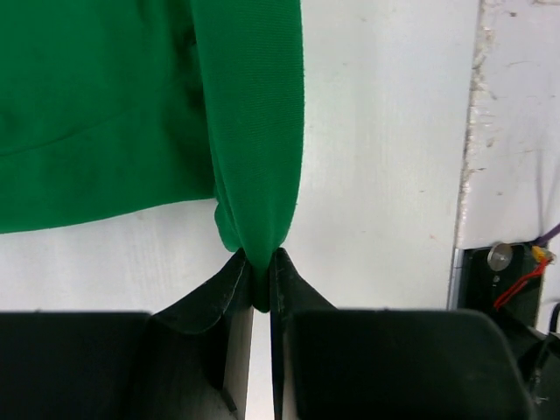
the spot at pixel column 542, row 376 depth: 255 millimeters
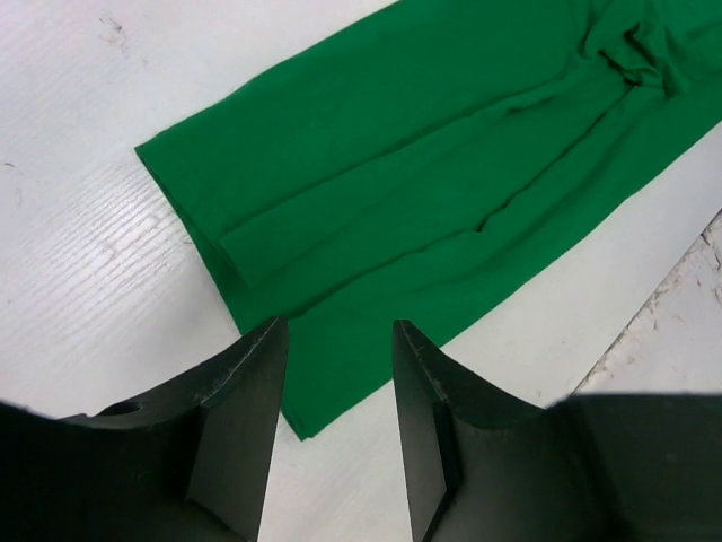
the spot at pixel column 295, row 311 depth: 288 millimeters
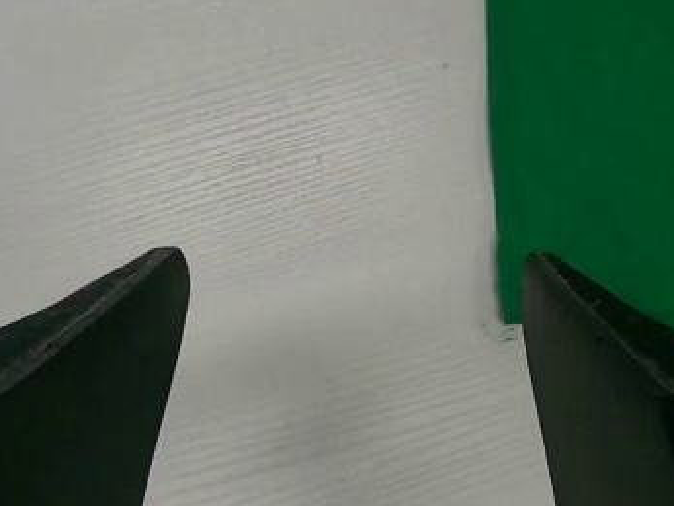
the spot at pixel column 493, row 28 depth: 354 millimeters
